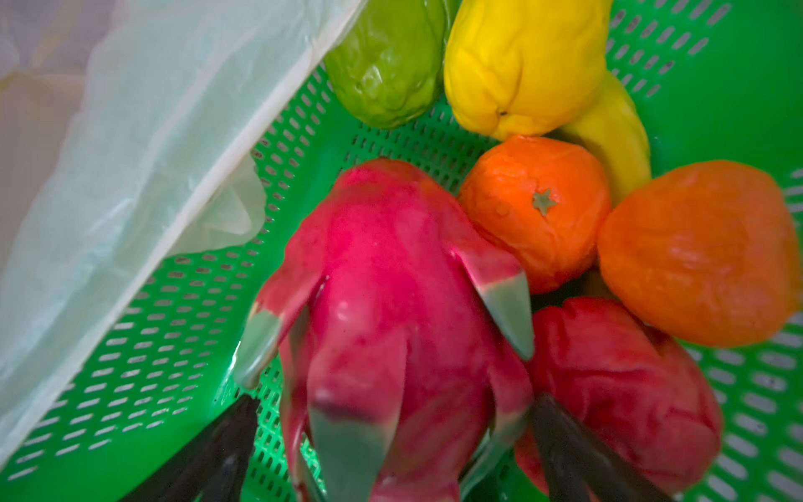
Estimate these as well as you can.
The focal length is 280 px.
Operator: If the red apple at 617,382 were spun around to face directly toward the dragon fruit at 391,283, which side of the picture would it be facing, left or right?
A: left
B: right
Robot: A
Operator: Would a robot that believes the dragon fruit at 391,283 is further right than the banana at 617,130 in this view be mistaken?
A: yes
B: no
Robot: A
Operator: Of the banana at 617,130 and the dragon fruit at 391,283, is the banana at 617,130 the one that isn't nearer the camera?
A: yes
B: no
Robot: A
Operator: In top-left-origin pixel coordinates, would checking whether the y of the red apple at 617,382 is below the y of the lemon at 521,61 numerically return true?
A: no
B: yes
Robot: A
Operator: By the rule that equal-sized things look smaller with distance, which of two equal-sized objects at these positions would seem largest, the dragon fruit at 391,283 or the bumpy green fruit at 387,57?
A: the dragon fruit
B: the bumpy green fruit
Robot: A
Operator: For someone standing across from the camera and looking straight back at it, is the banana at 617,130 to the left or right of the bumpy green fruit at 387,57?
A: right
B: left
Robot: B
